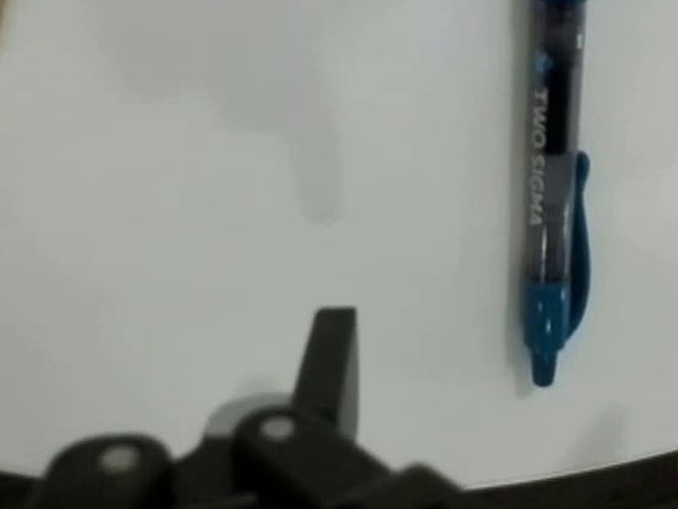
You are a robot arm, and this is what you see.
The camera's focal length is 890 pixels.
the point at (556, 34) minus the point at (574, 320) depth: -3 centimetres
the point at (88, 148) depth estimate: 17 centimetres
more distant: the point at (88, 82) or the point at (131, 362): the point at (131, 362)
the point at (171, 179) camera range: 18 centimetres
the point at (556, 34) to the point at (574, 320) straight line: 7 centimetres
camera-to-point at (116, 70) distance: 17 centimetres
